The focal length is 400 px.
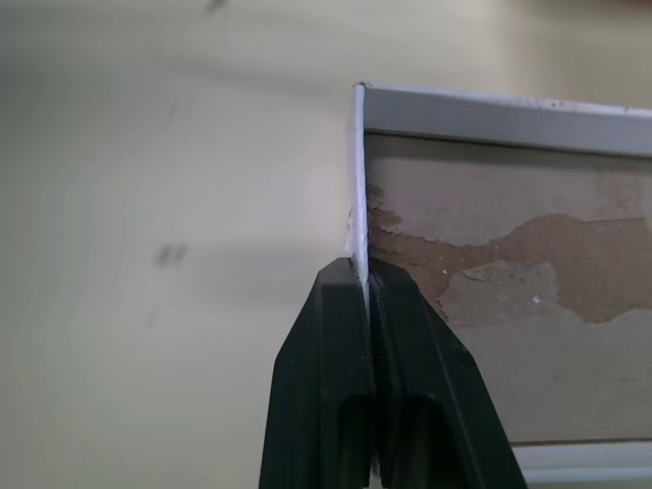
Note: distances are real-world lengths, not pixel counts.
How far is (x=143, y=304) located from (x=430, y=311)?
0.077 metres

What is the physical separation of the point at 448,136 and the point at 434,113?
11mm

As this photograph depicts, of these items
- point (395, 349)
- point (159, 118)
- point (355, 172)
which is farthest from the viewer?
point (159, 118)

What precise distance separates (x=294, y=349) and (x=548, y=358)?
0.078 metres

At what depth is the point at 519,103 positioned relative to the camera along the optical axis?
0.355 feet

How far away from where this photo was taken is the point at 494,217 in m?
0.116

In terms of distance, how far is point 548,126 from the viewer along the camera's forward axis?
116 millimetres

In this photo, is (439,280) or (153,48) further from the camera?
(153,48)

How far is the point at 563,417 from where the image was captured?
103 mm

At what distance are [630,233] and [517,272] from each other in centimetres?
4.3

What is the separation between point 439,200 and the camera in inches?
4.52

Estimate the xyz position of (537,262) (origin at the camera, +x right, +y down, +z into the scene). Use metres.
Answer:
(0.062, 0.005, 0.114)

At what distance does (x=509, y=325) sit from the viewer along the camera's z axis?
0.107 meters

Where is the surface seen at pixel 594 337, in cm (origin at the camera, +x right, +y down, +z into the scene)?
(7.7, 2.6, 11.1)

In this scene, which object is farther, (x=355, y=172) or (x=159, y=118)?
(x=159, y=118)

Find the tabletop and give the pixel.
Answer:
(153,205)

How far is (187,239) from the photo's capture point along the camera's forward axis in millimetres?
117

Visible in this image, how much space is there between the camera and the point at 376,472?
0.066m
